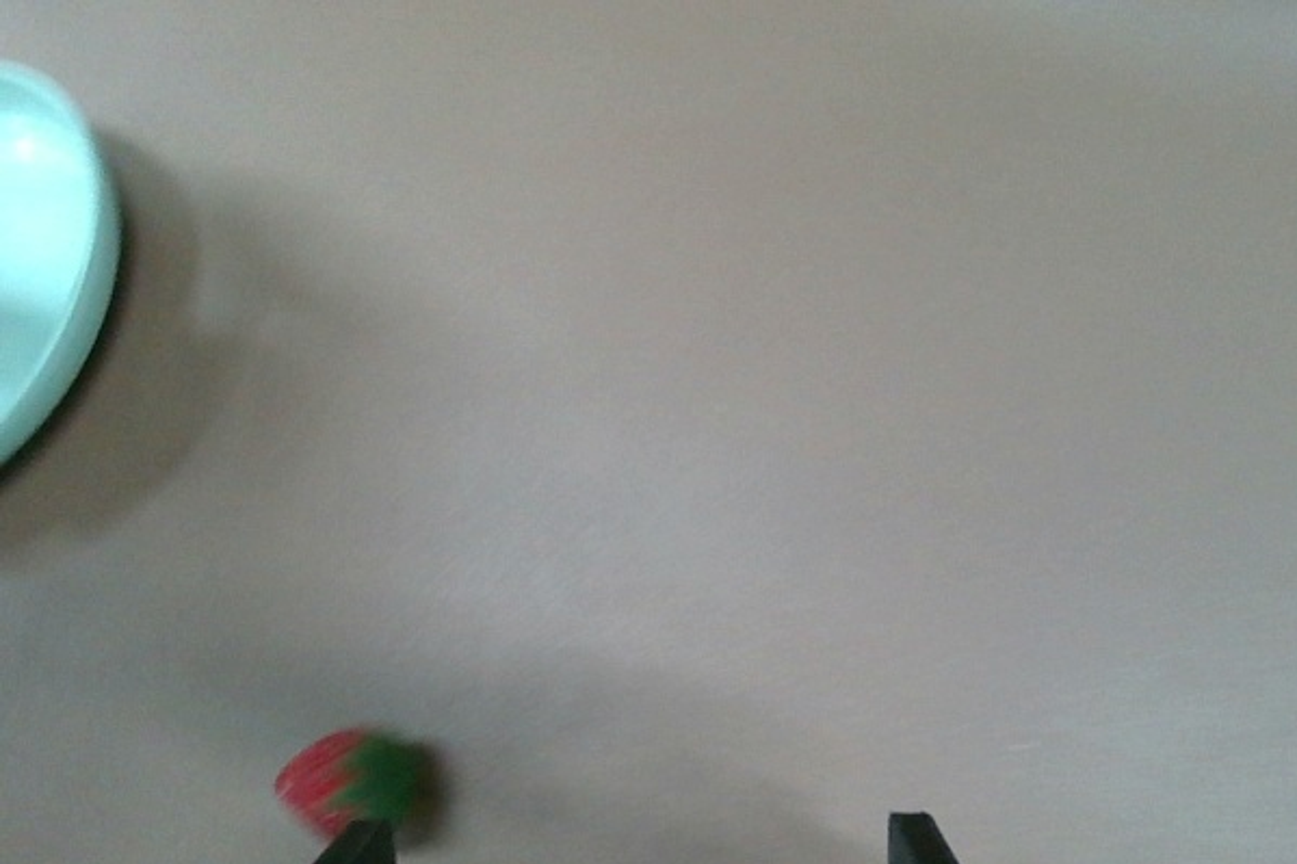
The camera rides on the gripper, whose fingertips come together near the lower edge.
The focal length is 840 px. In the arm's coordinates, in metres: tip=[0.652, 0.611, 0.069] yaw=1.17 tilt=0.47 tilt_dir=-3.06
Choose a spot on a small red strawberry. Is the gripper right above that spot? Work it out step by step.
Small red strawberry: at (358, 774)
Going straight down, the gripper lands at: (708, 815)
Error right in the image ≈ -0.093 m
Error up in the image ≈ 0.012 m
Image right, in the arm's axes = (cos(yaw), sin(yaw)) = (cos(1.17), sin(1.17)) = (0.390, 0.921)
Image up, in the arm's axes = (-sin(yaw), cos(yaw)) = (-0.921, 0.390)
Move = error right × image right + error up × image up = -0.093 × (0.390, 0.921) + 0.012 × (-0.921, 0.390) = (-0.047, -0.081) m
Goal = tip + move = (0.652, 0.611) + (-0.047, -0.081) = (0.605, 0.530) m
Distance to move = √((-0.047)² + (-0.081)²) = 0.094 m
Lined up (within 0.02 m)? 0.094 ≥ 0.02, so no
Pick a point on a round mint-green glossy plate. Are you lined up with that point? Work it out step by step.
Round mint-green glossy plate: at (59, 215)
Going straight down, the gripper lands at: (708, 815)
Error right in the image ≈ -0.248 m
Error up in the image ≈ 0.219 m
Image right, in the arm's axes = (cos(yaw), sin(yaw)) = (cos(1.17), sin(1.17)) = (0.390, 0.921)
Image up, in the arm's axes = (-sin(yaw), cos(yaw)) = (-0.921, 0.390)
Move = error right × image right + error up × image up = -0.248 × (0.390, 0.921) + 0.219 × (-0.921, 0.390) = (-0.298, -0.143) m
Goal = tip + move = (0.652, 0.611) + (-0.298, -0.143) = (0.354, 0.468) m
Distance to move = √((-0.298)² + (-0.143)²) = 0.331 m
Lined up (within 0.02 m)? 0.331 ≥ 0.02, so no
